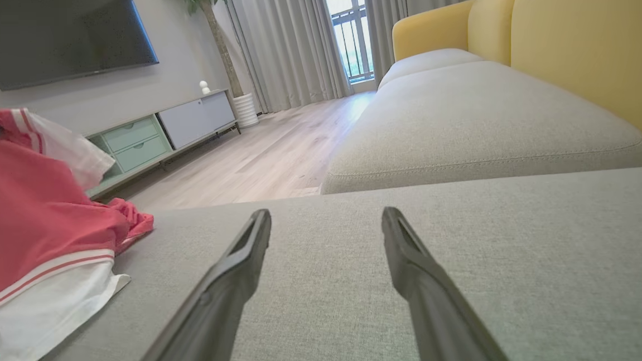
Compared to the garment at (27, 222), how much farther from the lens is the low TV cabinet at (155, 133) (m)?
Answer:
1.86 metres
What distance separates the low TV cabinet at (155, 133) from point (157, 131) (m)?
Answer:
0.03 metres
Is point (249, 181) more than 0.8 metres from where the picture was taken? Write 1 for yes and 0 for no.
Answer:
1
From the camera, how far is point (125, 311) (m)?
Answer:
0.25 metres
